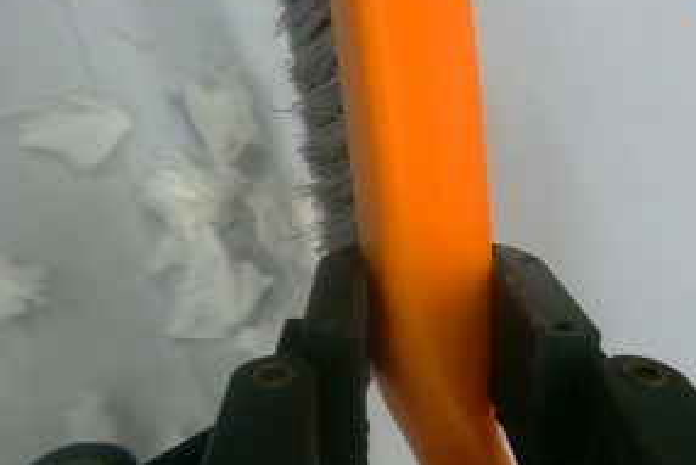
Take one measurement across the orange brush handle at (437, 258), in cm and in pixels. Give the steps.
True size ≈ 2.2 cm
Endpoints: (371, 269), (491, 251)
Size in the image = √((491 - 371)² + (269 - 251)²) = 121 px
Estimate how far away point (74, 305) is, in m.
0.199
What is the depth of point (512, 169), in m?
0.241
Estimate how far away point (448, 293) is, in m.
0.092
